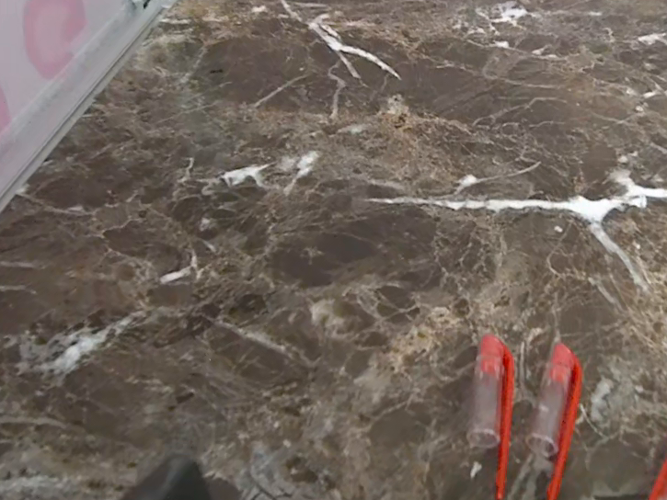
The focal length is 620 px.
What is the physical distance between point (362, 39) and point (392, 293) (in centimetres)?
17.5

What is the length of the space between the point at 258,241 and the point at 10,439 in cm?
9.8

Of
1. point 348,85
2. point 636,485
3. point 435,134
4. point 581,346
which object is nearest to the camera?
point 636,485

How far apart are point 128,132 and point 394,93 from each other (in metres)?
0.131

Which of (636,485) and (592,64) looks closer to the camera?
(636,485)

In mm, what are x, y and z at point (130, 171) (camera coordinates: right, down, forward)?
(-89, -37, 318)

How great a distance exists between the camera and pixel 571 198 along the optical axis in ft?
0.884

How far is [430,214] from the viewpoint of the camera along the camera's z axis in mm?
276

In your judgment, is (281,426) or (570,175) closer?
(281,426)

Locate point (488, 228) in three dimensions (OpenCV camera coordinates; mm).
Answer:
(68, -9, 266)

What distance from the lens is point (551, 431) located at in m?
0.203

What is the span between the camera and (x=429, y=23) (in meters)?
0.371

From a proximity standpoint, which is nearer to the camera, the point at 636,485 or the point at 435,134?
the point at 636,485

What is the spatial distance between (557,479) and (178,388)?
13.2 centimetres

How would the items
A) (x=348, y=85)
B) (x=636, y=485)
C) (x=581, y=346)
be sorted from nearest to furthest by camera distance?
(x=636, y=485)
(x=581, y=346)
(x=348, y=85)

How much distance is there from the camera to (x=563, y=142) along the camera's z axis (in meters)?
0.292

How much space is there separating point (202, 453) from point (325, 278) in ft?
0.232

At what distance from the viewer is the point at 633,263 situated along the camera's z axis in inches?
9.57

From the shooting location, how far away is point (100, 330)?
266 millimetres

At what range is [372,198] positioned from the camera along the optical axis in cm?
28.7

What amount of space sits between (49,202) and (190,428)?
0.131m

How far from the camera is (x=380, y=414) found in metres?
0.225

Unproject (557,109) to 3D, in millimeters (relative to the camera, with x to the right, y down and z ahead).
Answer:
(118, -69, 307)
